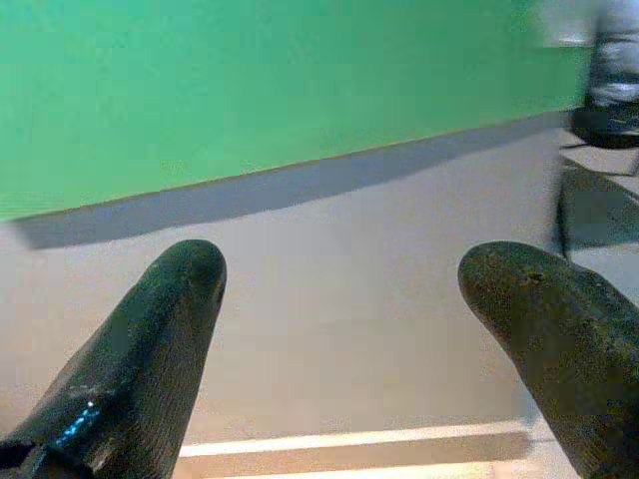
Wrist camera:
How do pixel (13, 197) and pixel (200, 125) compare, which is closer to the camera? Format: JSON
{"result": "pixel (200, 125)"}
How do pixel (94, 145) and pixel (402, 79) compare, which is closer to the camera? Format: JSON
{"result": "pixel (402, 79)"}
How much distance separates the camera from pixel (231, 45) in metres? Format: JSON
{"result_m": 0.32}
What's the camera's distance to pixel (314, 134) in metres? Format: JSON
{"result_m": 0.36}
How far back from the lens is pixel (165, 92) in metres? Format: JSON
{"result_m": 0.35}
